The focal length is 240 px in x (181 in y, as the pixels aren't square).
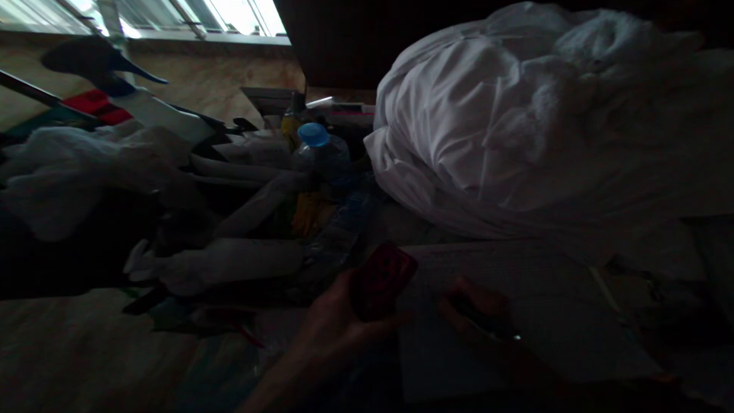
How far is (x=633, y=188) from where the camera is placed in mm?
185

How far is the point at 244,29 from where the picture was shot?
493.1cm

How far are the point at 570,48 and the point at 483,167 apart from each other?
16.6cm

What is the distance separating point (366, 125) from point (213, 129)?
0.838 ft

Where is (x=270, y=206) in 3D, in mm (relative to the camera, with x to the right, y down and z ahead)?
(-144, -2, 400)

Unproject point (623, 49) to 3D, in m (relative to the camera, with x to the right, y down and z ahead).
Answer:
(0.191, -0.156, 0.144)

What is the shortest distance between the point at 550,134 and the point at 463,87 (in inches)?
3.59

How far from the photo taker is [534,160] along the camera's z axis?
0.17m

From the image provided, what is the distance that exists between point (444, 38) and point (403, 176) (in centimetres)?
23.1

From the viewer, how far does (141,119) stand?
388 mm

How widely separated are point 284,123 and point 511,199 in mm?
346

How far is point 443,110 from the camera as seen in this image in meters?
0.20

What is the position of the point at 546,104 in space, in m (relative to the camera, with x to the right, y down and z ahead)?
(0.133, -0.100, 0.154)

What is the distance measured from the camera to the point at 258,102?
435mm

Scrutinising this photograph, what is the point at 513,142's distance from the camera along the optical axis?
6.74 inches

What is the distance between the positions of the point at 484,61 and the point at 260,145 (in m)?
0.34

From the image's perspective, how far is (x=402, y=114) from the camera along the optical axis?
27.0cm

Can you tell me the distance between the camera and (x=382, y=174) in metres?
0.33
